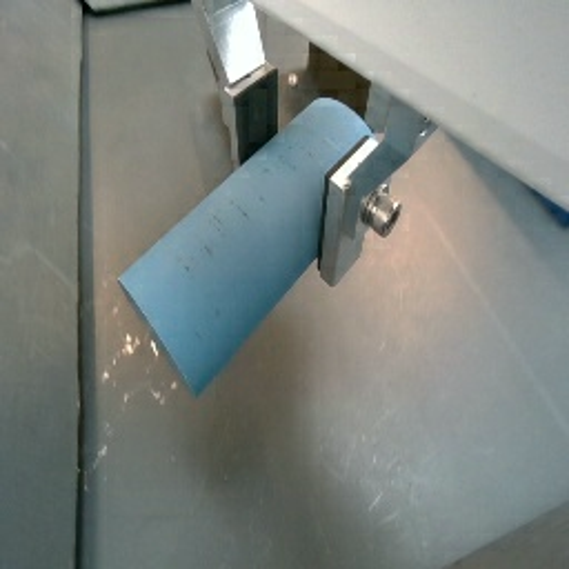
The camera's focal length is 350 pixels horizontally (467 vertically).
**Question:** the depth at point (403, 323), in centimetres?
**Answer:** Approximately 21.9 cm

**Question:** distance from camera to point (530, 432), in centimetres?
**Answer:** Approximately 18.7 cm

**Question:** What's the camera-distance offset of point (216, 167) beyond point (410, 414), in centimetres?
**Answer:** Approximately 9.6 cm

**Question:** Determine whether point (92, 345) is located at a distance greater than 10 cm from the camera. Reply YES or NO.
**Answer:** YES

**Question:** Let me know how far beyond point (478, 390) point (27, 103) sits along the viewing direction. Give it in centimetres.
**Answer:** Approximately 6.8 cm

